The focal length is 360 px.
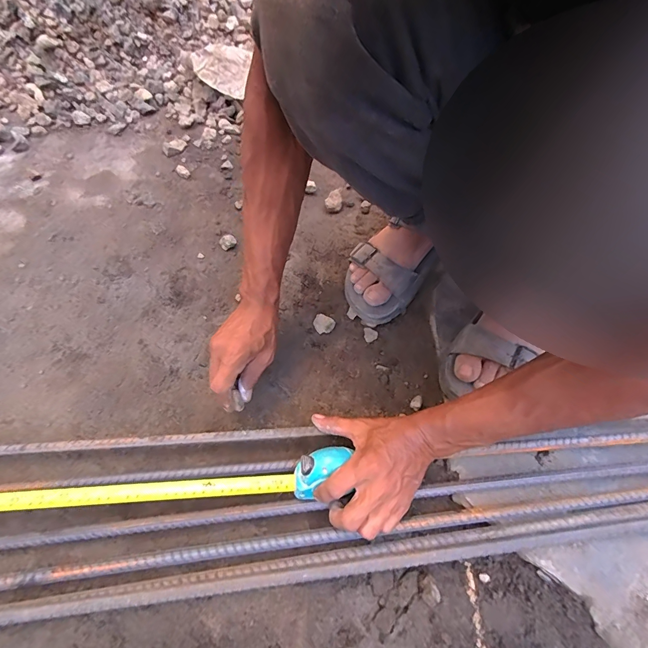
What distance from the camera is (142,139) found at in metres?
0.73

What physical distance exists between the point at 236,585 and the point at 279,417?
180 mm

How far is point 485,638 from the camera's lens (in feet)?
1.19

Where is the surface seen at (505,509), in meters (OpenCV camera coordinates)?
(0.199, 0.204, 0.391)

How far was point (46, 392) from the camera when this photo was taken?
18.64 inches

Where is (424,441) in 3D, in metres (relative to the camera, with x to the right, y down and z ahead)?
(0.105, 0.123, 0.376)

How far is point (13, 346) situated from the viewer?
1.649 ft

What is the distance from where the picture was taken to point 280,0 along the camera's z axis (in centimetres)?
19.6

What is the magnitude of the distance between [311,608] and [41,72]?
1.06 meters

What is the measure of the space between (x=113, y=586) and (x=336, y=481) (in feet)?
0.82

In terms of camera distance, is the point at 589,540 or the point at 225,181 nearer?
the point at 589,540

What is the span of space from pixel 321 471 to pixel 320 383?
0.15m

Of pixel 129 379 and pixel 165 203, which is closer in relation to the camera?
pixel 129 379

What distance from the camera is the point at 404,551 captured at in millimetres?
369

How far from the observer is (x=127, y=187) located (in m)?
0.66

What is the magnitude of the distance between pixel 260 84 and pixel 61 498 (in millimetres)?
469

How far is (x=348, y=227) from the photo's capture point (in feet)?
2.12

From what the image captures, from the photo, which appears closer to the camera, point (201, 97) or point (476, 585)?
point (476, 585)

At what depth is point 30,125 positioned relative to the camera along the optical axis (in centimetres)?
71.2

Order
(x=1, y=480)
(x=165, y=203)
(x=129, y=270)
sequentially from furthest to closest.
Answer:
(x=165, y=203) → (x=129, y=270) → (x=1, y=480)

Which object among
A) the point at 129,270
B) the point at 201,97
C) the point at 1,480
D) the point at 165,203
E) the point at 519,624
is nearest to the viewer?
the point at 519,624

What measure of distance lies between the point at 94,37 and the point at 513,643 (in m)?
1.20

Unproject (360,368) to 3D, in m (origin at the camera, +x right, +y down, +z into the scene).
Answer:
(0.051, 0.062, 0.502)
